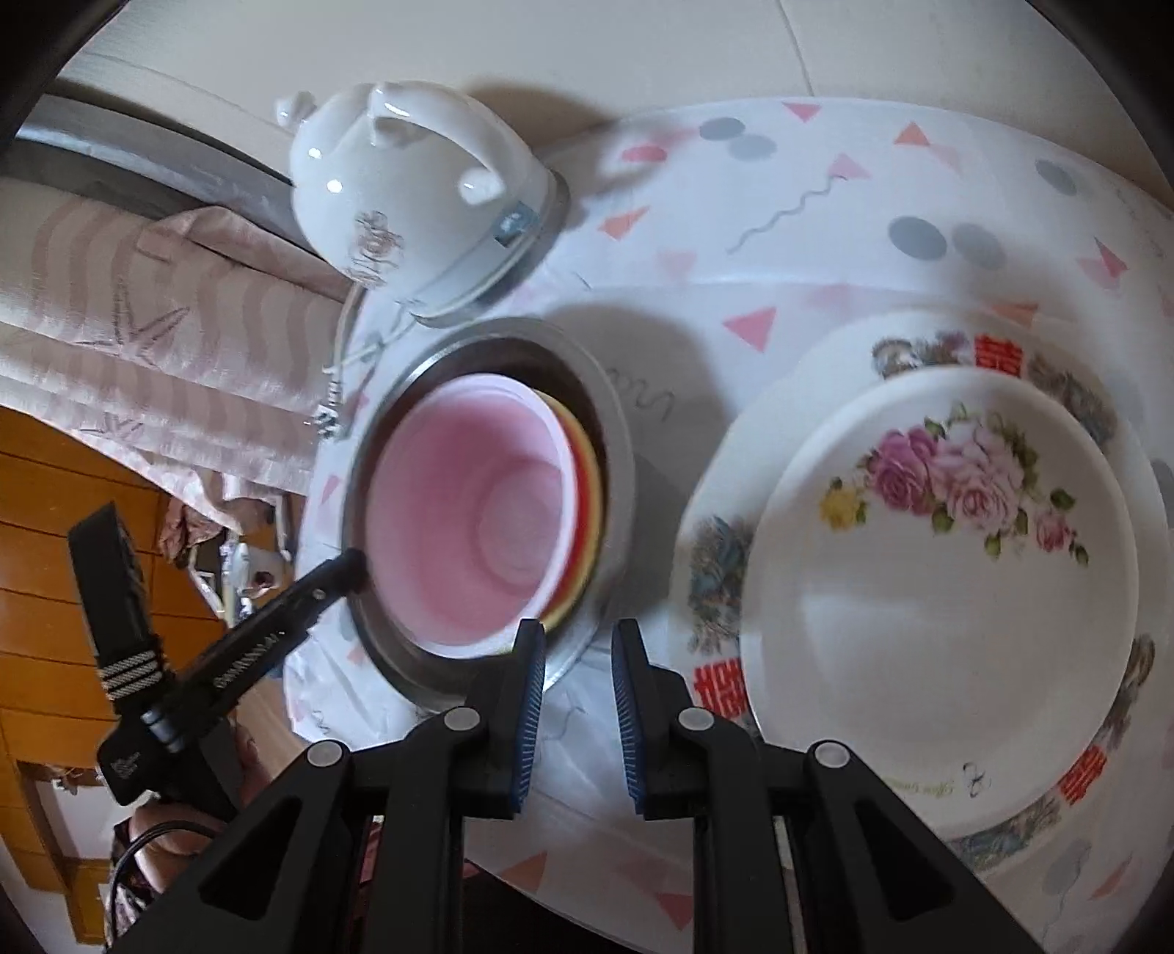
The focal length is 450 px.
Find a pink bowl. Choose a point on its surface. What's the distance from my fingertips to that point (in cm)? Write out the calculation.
Where the fingertips would meet: at (582, 634), depth ~ 12.9 cm
Pink bowl: at (470, 505), depth ~ 20.8 cm
Forward = object depth - fingertip depth = 20.8 - 12.9 = 7.9 cm
Right of the fingertips ~ -5.2 cm
Down from the fingertips ~ -3.9 cm
Total distance = sqrt(forward**2 + right**2 + down**2) = sqrt(7.9**2 + (-5.2)**2 + (-3.9)**2) = 10.2 cm
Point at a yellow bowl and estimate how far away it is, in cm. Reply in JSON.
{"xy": [588, 485], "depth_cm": 15.0}
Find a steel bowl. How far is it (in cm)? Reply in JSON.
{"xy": [527, 349], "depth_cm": 18.3}
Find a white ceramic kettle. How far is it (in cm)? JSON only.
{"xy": [422, 197], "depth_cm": 18.9}
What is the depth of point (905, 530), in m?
0.124
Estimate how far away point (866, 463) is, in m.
0.131
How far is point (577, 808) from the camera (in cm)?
17.8
